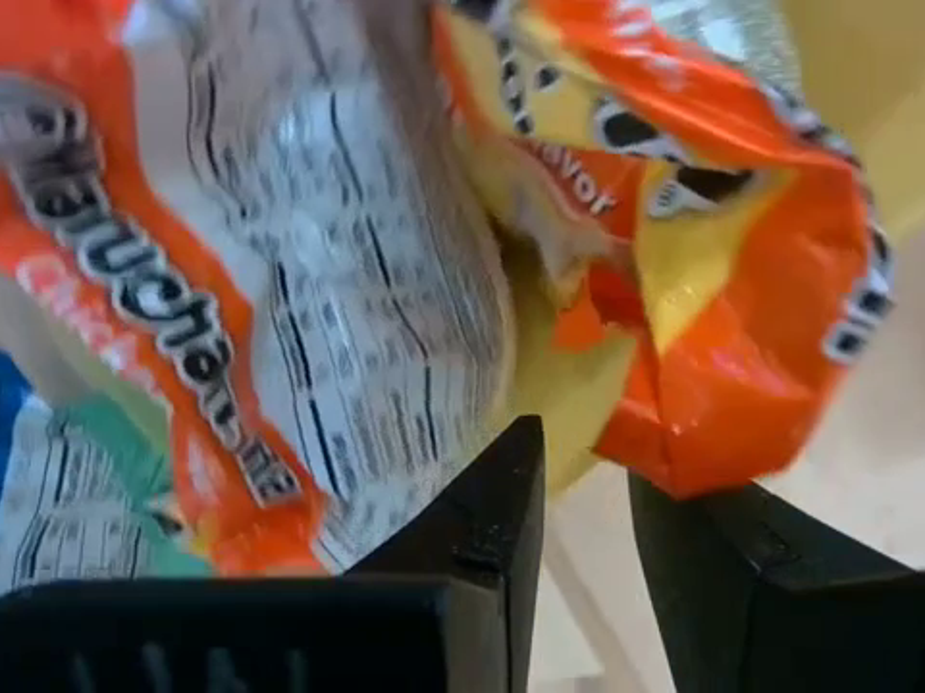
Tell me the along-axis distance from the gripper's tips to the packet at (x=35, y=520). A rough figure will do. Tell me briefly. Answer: Close to 1 inch.
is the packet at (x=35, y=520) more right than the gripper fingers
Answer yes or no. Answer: no
